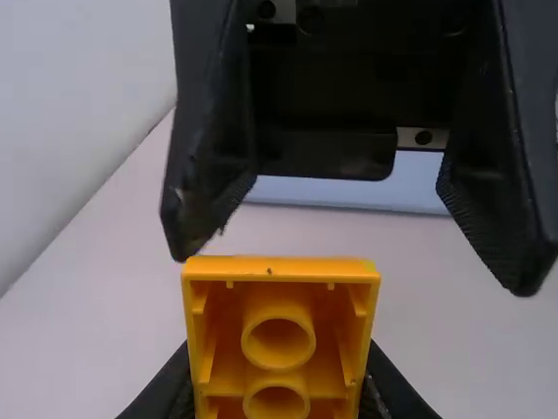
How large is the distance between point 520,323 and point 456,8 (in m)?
0.334

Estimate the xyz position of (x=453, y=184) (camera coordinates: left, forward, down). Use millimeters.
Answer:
(-52, 115, -7)

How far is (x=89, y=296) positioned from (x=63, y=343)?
56 mm

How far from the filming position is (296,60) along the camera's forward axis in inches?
4.98

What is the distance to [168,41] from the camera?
733 mm

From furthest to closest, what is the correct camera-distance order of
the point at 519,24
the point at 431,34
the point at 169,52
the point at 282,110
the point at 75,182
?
the point at 169,52 > the point at 75,182 > the point at 282,110 > the point at 431,34 > the point at 519,24

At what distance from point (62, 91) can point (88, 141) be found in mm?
79

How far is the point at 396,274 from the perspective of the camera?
400 millimetres

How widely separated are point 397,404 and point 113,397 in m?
0.313

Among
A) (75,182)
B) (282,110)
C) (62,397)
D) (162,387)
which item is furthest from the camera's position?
(75,182)

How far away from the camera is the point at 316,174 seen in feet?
0.483

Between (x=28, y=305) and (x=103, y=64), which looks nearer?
(x=28, y=305)

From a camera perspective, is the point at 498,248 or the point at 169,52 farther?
the point at 169,52

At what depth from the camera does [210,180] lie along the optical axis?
8.0 centimetres

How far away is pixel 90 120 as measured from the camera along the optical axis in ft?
1.746

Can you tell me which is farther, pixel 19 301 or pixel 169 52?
pixel 169 52

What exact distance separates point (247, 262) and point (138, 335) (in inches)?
12.72

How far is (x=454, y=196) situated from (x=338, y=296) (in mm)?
57

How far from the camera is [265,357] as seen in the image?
76 mm

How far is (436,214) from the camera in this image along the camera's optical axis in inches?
18.70

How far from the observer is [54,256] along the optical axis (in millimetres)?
435

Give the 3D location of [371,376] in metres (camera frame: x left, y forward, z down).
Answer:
(-0.017, 0.069, 0.030)

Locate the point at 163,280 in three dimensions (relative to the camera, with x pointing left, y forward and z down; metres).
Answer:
(0.122, 0.402, 0.075)
